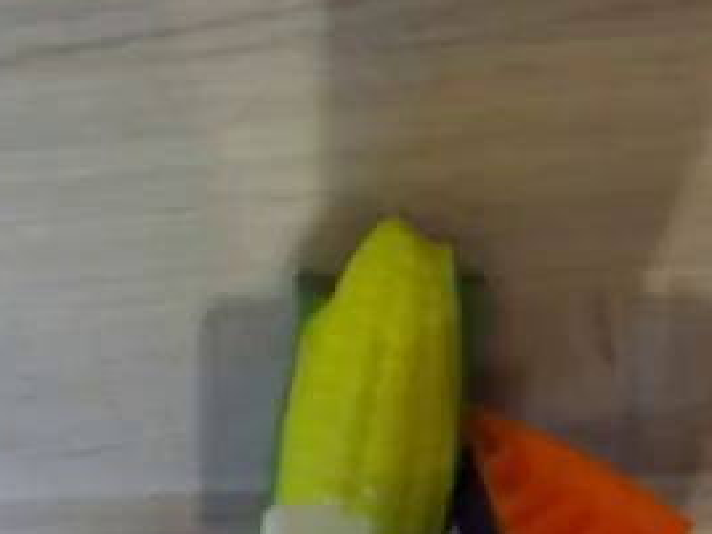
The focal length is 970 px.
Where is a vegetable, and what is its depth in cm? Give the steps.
Location: (375, 389)
Edges: (292, 375), (460, 400)
Apparent size = √((460 - 292)² + (400 - 375)²) = 170 px
Actual size ≈ 3.1 cm
Distance = focal length · actual size / apparent size = 970 · 3.1 / 170 = 17.7 cm
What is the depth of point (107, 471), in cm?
20.9
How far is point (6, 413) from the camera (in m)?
0.202
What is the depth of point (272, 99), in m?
0.171
